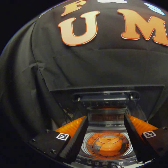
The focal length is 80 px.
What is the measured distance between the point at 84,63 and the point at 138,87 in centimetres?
43.6

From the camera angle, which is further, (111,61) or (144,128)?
(111,61)

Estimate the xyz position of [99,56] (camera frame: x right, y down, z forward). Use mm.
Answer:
(88, -202, 447)

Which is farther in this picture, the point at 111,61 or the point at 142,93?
the point at 111,61

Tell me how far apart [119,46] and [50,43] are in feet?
1.775

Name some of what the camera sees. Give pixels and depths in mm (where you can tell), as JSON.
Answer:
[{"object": "washing machine lid", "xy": [106, 92], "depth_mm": 169}, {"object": "orange garment", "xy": [110, 145]}]

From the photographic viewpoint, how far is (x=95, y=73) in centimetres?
53.8

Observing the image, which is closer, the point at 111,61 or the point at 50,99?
the point at 111,61

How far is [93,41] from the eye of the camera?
1.316ft

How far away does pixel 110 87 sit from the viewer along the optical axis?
0.161 metres

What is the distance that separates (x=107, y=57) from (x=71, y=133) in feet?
1.531

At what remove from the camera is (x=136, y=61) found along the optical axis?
370 mm

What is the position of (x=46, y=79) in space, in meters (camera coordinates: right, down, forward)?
(-0.341, -0.046, 0.634)

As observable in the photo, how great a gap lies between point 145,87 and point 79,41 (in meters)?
0.477

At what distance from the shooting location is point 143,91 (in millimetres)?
141

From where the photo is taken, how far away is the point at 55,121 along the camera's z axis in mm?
795

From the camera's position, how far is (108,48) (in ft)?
1.303

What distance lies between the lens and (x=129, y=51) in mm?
352
